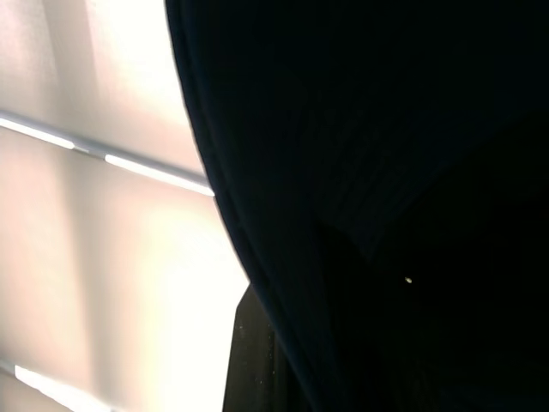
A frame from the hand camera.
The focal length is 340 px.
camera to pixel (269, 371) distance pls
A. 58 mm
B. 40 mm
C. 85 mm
A
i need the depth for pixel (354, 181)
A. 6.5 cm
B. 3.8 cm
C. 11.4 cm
C
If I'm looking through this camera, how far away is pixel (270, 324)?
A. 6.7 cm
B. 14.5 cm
A
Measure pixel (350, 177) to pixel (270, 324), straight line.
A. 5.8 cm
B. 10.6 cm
A
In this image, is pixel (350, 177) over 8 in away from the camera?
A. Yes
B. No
B
